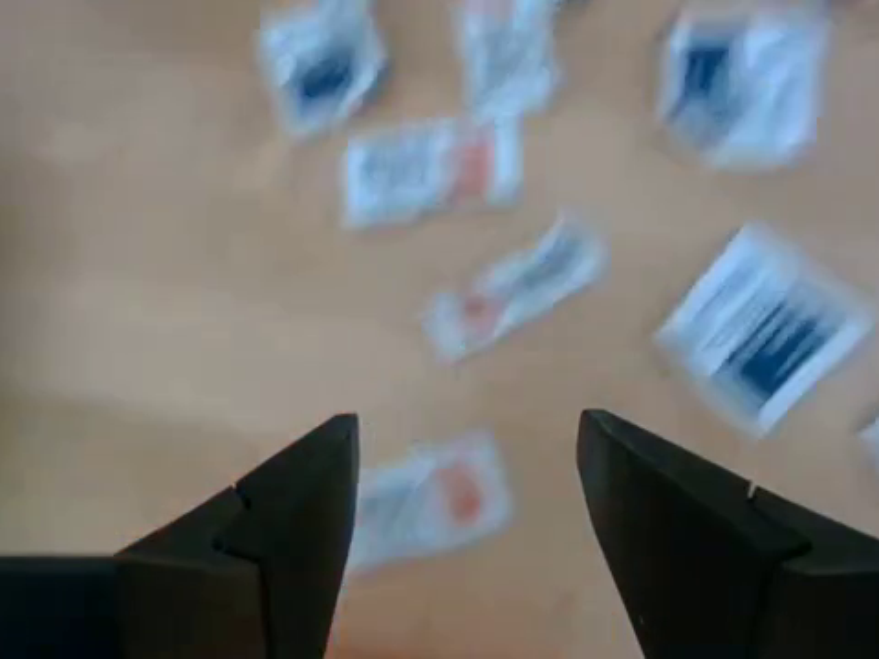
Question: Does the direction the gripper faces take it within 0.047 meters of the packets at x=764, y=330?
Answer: No

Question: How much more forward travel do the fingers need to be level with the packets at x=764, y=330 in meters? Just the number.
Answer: 0.086

